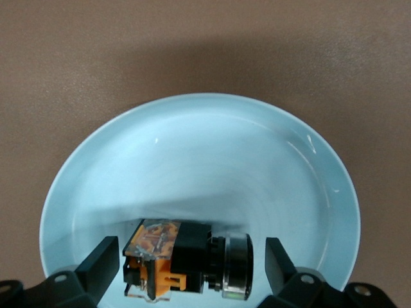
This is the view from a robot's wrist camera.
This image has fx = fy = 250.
Prompt: On which side, left or right, of the fingers is the blue plate @ 212,154?
Response: Right

Prompt: Hand frame: the blue plate @ 212,154's up/down offset from the tool axis? [centimeters]
Response: 6.5 centimetres up

Prompt: Depth reading at the orange switch @ 187,263? [centimeters]
Response: Roughly 12.6 centimetres

